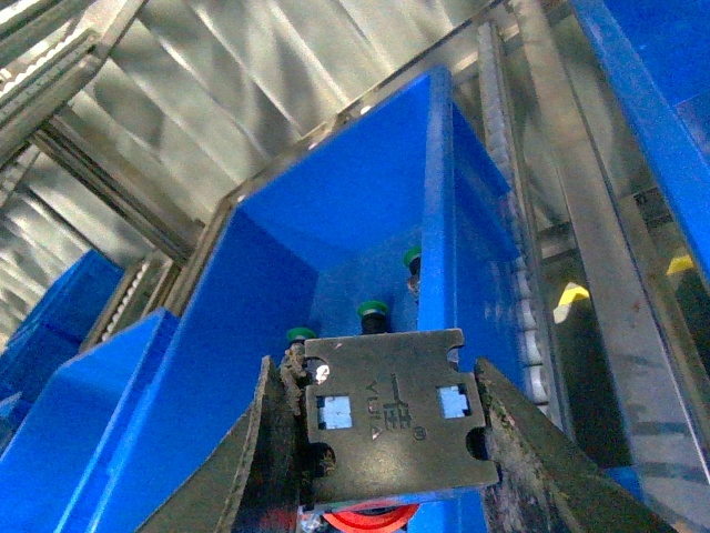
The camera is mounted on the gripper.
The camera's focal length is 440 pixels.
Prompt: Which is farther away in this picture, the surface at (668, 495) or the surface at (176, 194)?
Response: The surface at (176, 194).

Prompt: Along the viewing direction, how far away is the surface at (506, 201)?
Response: 49.9 cm.

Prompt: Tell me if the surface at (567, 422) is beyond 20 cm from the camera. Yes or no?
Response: Yes.

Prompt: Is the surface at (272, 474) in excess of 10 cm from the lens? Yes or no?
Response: No.

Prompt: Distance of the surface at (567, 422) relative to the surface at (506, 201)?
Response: 25.4 cm.

